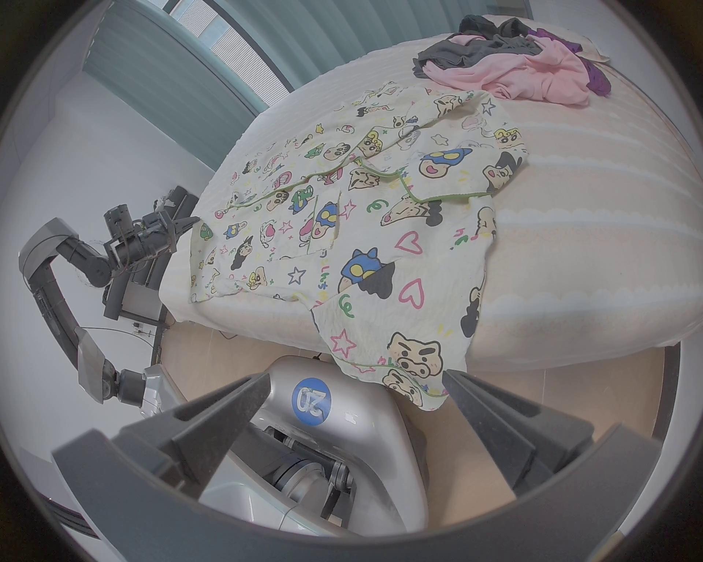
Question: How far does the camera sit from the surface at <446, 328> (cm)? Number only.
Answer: 13.2

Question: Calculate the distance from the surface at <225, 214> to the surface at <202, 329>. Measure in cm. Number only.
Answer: 113.8

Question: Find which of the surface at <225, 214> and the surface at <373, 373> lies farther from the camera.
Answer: surface at <225, 214>

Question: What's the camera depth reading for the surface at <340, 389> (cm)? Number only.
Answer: 32.6

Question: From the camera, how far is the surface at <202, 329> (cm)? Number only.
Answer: 111.2

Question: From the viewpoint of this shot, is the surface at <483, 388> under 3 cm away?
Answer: No.

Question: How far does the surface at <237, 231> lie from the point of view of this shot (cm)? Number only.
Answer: 34.1

